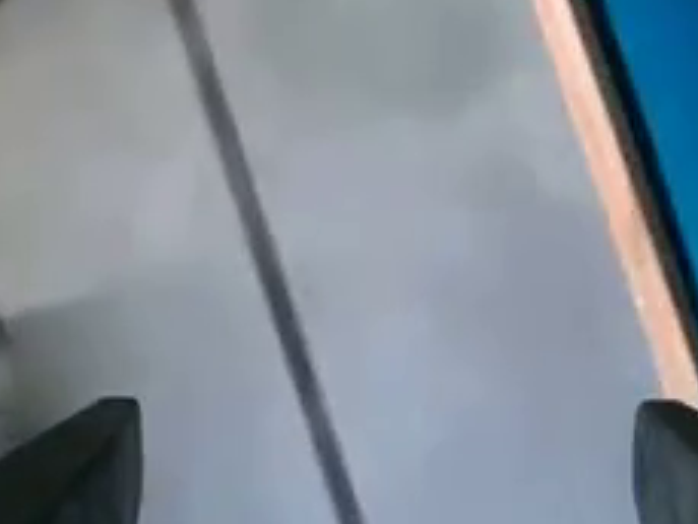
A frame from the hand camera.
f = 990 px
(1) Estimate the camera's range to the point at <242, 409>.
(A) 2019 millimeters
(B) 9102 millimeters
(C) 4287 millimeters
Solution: (A) 2019 millimeters
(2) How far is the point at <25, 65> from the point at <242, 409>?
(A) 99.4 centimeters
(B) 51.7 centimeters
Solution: (A) 99.4 centimeters
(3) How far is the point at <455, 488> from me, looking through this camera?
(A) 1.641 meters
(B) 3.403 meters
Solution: (A) 1.641 meters
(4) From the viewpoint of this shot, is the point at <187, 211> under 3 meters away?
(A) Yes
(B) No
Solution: (A) Yes
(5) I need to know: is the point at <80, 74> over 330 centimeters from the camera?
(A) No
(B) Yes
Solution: (A) No
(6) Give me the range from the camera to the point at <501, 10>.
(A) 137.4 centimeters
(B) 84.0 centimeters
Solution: (A) 137.4 centimeters
